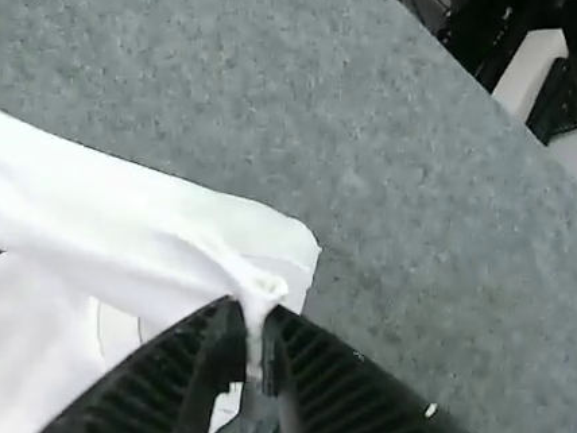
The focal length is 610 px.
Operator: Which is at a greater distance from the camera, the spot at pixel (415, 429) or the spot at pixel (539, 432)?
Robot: the spot at pixel (539, 432)
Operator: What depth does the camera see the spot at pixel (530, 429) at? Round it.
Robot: 14 inches
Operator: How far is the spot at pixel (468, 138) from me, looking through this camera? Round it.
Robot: 14 inches
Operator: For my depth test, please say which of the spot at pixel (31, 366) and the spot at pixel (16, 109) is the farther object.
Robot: the spot at pixel (16, 109)
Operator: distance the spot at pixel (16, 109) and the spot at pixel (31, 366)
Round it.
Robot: 5 inches
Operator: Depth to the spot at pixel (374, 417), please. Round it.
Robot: 4 inches
